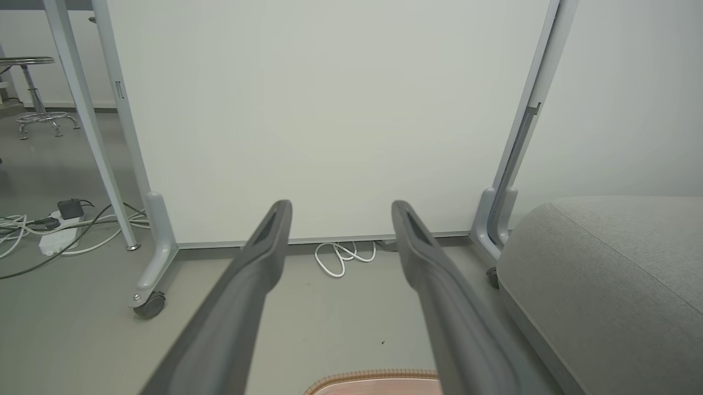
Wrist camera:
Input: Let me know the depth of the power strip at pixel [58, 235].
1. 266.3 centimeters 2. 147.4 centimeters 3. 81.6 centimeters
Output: 3
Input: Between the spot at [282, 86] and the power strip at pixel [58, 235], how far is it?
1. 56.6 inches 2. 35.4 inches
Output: 2
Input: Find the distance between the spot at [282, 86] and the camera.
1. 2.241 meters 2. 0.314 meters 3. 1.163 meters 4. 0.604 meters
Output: 4
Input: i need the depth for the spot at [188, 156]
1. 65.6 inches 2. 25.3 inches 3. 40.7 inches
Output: 2
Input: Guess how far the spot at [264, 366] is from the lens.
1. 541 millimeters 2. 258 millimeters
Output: 1
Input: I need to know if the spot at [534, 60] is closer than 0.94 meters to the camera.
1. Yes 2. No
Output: 1
